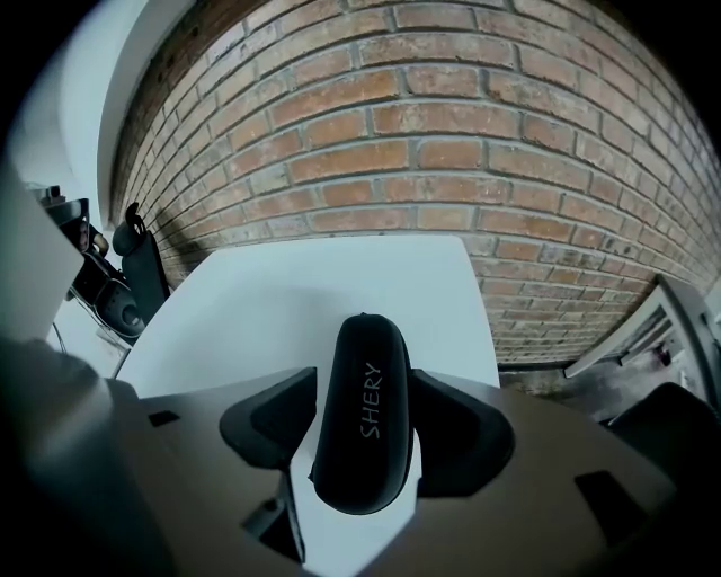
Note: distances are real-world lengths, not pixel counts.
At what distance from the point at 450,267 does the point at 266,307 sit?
315 millimetres

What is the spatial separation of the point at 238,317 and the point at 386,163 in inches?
14.88

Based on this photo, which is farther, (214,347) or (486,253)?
(486,253)

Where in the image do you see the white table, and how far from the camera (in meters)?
(294,294), 0.281 meters

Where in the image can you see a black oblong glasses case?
[364, 411]

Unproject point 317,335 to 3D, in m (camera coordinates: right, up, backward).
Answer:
(-0.059, -0.062, -0.218)

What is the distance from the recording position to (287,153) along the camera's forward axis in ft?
0.881

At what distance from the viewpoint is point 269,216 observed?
38.5 cm

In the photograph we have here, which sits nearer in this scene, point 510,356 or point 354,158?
point 354,158

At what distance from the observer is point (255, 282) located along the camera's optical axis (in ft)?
1.079

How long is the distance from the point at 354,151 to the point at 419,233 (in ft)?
0.661

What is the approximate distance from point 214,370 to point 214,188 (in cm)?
46.8

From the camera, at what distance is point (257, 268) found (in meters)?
0.364

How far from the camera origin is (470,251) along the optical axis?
33.2cm

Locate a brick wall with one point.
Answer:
(474,123)

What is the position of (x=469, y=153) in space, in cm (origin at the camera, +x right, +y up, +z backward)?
(17.5, 21.9, -20.7)

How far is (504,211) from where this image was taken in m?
0.252

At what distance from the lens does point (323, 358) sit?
0.193 metres

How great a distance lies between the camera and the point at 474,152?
0.202 metres

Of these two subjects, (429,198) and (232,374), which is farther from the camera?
(429,198)
